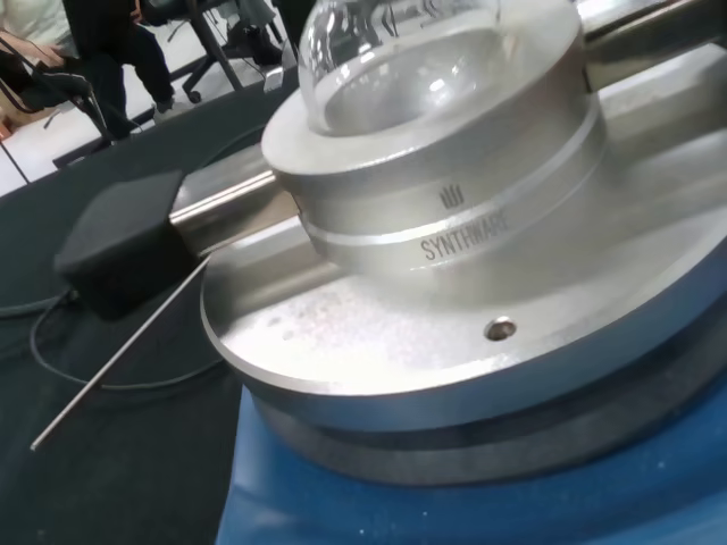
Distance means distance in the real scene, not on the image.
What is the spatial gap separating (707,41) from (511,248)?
0.06m

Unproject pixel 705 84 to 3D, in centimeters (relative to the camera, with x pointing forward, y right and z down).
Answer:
(15.6, 7.5, -4.2)

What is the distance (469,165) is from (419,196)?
0.037 ft

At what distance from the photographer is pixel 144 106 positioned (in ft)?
10.68

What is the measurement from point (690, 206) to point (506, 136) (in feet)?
0.12

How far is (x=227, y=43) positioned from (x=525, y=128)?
11.714 feet

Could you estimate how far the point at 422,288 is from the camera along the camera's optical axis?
141mm

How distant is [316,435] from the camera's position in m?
0.15

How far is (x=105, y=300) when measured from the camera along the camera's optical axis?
166mm

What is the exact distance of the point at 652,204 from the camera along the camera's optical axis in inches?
5.23

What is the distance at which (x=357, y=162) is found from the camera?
0.444 ft

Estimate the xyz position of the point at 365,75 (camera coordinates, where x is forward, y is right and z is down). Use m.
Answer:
(0.169, 0.000, -0.048)

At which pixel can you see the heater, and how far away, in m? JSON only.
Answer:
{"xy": [454, 342], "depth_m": 0.125}

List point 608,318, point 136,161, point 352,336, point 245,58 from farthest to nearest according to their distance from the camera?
point 245,58, point 136,161, point 352,336, point 608,318

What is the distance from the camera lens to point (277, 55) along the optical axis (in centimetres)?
343.7

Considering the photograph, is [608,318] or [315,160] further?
[315,160]

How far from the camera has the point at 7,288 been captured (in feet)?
1.66

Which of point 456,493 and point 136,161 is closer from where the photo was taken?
point 456,493

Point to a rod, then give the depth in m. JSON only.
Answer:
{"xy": [119, 353], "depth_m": 0.351}
